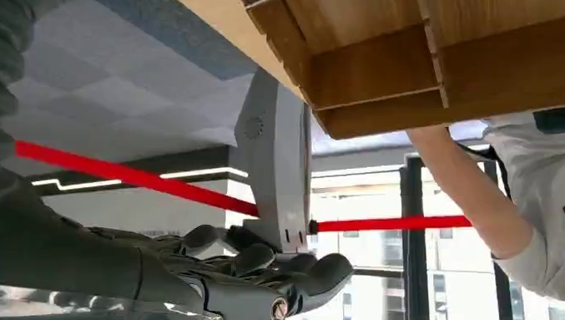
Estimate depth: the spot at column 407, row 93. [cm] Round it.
It's 27 cm away.
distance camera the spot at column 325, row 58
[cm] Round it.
31 cm from the camera.
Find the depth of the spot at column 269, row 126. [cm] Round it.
The spot at column 269, row 126 sits about 137 cm away.
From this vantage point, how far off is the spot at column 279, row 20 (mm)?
That's 268 mm.
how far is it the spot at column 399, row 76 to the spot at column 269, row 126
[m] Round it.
roughly 1.11 m
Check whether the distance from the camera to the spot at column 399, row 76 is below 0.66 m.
Yes
